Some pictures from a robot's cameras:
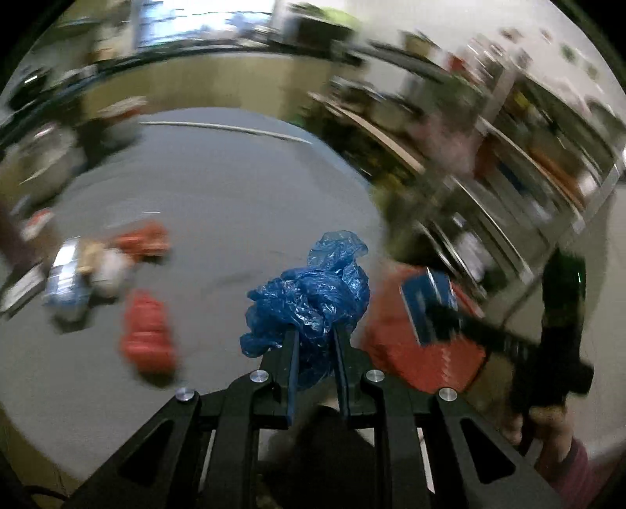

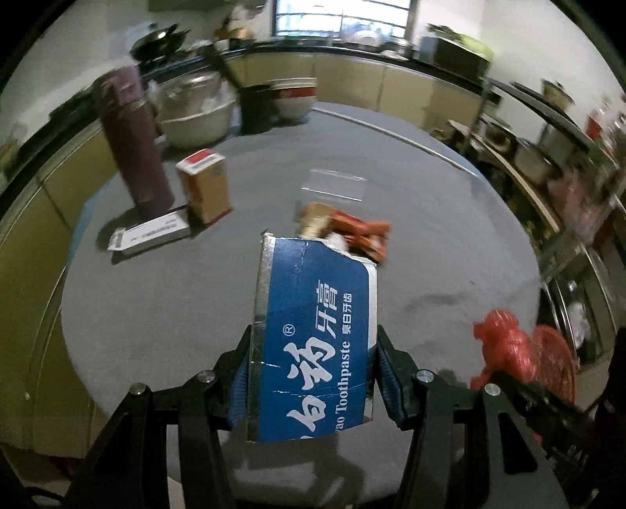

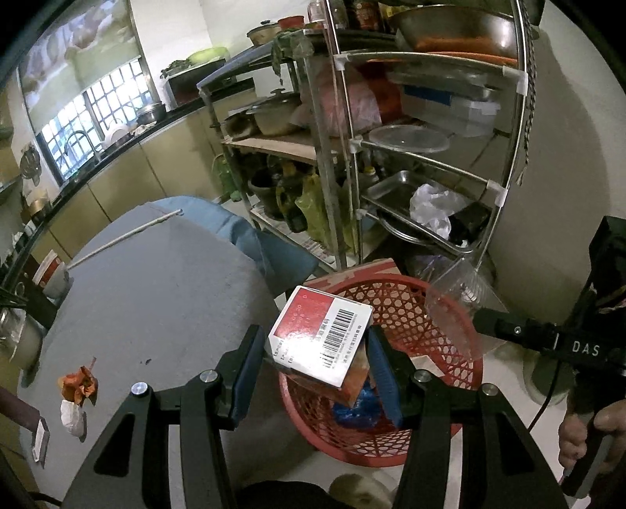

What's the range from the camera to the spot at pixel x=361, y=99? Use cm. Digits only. 48.5
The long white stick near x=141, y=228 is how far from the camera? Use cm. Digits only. 45.4
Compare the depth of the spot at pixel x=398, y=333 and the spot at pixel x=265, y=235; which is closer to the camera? spot at pixel x=398, y=333
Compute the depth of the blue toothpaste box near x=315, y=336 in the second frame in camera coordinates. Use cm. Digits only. 9.2
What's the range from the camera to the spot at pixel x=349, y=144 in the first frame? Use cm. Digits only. 103.3
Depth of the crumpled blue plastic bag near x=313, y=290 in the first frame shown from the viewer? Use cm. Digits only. 12.4
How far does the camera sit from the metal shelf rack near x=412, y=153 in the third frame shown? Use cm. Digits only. 36.5
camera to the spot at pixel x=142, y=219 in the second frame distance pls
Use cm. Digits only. 28.5
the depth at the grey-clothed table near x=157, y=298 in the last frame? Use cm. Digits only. 30.2
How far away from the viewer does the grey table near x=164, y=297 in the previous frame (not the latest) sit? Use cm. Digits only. 22.1
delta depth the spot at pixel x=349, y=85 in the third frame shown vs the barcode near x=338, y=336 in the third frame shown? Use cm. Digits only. 34.7
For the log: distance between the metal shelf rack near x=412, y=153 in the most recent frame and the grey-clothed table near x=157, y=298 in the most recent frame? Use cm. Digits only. 48.1
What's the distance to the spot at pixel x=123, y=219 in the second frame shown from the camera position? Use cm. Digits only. 28.5
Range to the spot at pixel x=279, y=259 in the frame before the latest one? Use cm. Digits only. 9.8
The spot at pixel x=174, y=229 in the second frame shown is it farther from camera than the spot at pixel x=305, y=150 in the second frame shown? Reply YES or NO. NO.
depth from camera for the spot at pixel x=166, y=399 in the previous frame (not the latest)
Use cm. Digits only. 6.5
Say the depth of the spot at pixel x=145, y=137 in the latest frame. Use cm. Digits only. 104.7
